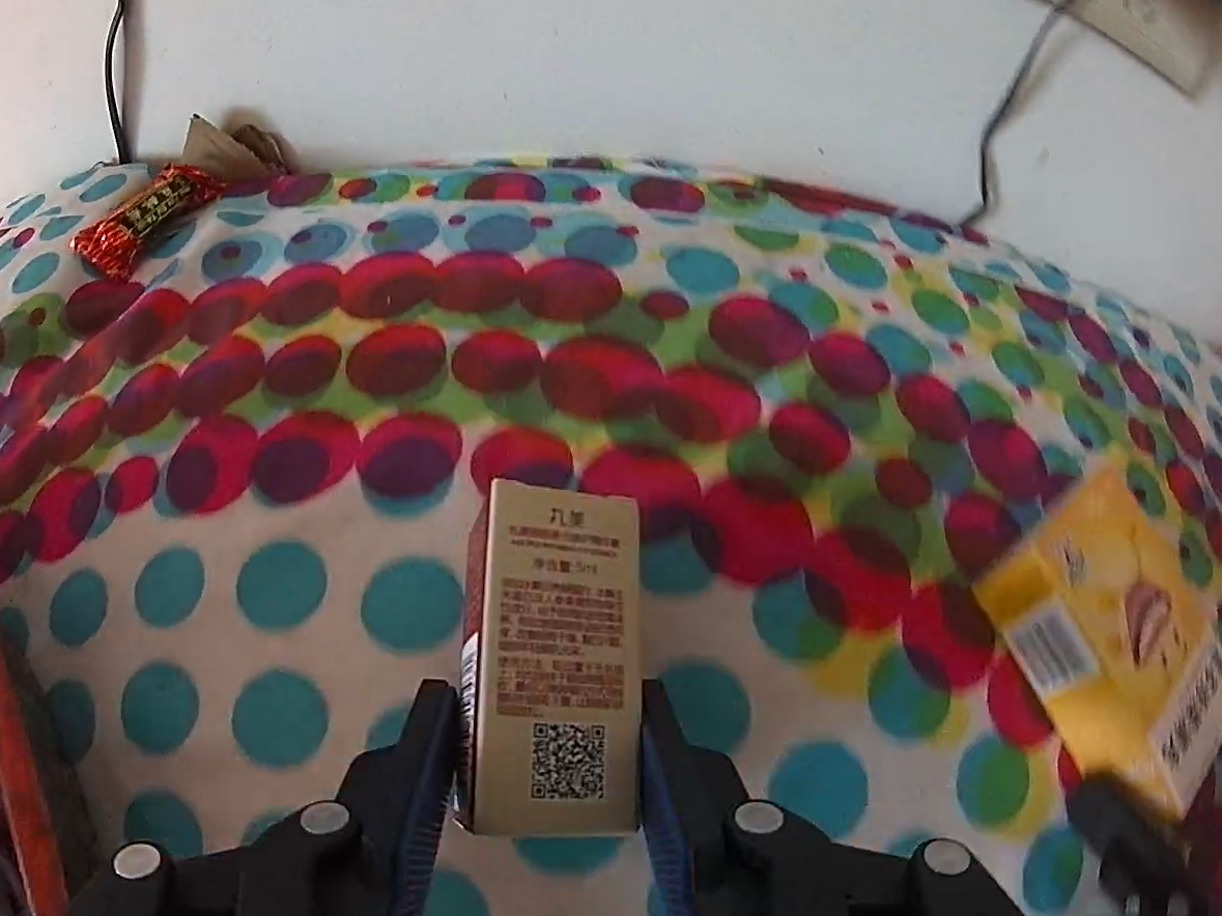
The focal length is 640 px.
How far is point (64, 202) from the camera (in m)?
0.208
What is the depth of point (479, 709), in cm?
9.6
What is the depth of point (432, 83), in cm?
19.9
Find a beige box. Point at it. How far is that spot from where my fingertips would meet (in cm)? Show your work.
Where the fingertips would meet: at (537, 693), depth: about 13.1 cm
Beige box: at (551, 659), depth: about 9.9 cm
Ahead = object depth - fingertip depth = 9.9 - 13.1 = -3.2 cm
Right of the fingertips: about 0.2 cm
Down from the fingertips: about -1.4 cm
Total distance = sqrt(ahead^2 + right^2 + down^2) = sqrt((-3.2)^2 + 0.2^2 + (-1.4)^2) = 3.5 cm
